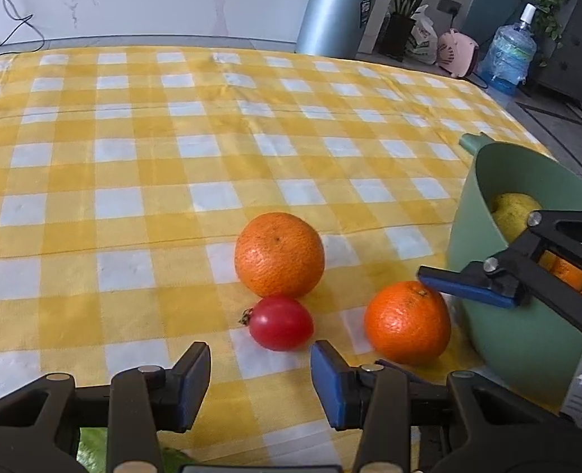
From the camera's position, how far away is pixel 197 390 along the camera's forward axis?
11.5 centimetres

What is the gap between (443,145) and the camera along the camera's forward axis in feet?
1.39

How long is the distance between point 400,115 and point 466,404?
0.41m

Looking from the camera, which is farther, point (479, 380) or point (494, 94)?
point (494, 94)

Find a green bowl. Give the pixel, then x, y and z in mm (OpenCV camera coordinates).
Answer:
[522, 331], at (116, 46, 182)

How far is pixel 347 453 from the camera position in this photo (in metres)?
0.18

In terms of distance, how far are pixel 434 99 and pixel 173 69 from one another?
0.33 metres

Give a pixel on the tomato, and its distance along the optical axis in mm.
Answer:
(278,322), 193 mm

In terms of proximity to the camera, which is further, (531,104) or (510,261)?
(531,104)

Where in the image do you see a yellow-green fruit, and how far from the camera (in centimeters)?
[512,212], 25.9 centimeters

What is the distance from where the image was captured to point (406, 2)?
1782 mm

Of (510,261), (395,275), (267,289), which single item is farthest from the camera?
(395,275)

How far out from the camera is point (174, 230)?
24.3 cm

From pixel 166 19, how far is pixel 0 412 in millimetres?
1662

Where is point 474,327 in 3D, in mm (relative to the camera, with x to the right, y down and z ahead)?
(105, 51, 219)

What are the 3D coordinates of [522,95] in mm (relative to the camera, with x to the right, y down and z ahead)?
(1555, -945, 2372)

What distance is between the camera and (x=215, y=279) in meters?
0.23

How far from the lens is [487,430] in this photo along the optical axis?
0.223ft

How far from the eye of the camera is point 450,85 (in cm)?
58.1

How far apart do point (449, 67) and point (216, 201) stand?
7.203ft
